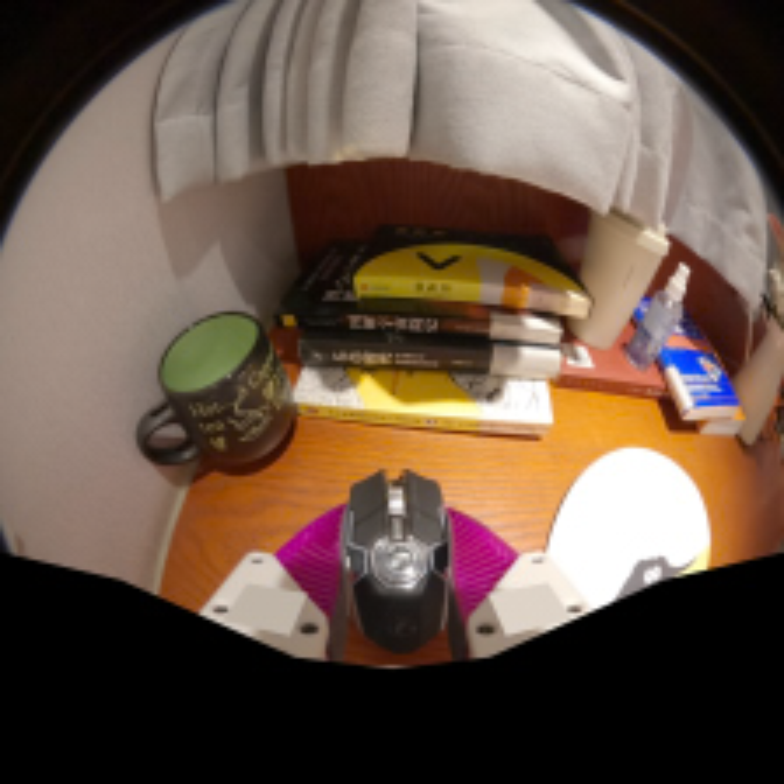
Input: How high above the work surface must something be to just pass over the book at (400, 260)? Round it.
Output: 4 inches.
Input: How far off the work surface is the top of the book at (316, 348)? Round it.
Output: 2 inches.
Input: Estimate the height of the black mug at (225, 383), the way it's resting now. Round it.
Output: 4 inches.
